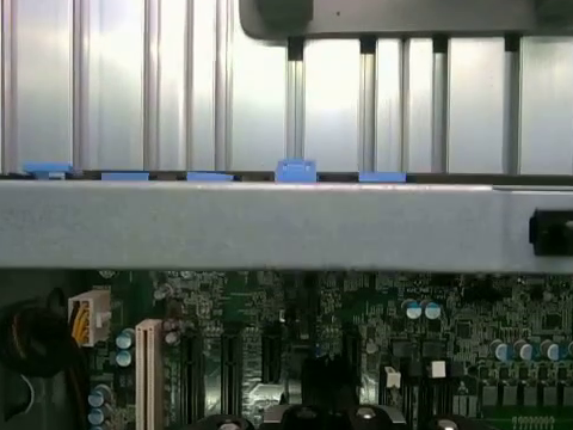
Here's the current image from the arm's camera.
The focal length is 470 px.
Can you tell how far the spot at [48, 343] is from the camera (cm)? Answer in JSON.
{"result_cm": 19.4}
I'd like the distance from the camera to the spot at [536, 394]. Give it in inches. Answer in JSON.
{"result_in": 9.1}
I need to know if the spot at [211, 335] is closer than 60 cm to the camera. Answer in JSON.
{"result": true}
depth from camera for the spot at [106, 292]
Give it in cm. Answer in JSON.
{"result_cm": 24.0}
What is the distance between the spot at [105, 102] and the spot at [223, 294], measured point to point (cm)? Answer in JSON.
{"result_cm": 12.5}
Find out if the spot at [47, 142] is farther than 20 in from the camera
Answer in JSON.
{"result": false}
